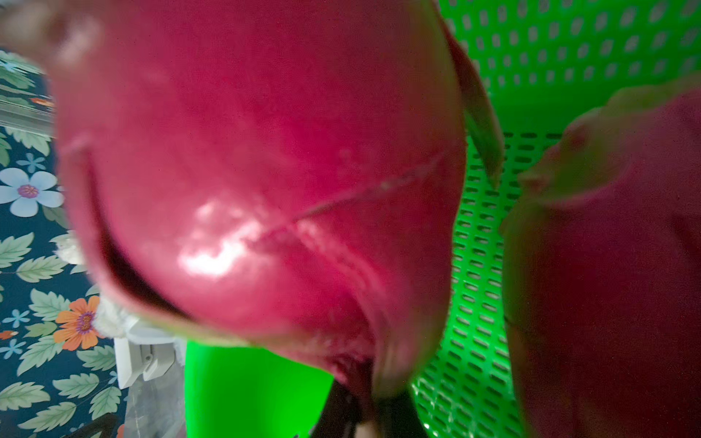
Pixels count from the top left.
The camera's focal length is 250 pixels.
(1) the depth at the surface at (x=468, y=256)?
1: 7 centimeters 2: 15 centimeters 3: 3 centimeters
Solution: 2
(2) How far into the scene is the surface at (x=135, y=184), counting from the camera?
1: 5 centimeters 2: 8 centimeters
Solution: 1
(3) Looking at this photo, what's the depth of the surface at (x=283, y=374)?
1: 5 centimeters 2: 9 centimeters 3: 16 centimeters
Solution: 3
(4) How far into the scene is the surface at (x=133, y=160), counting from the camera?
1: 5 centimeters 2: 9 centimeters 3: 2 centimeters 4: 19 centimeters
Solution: 1
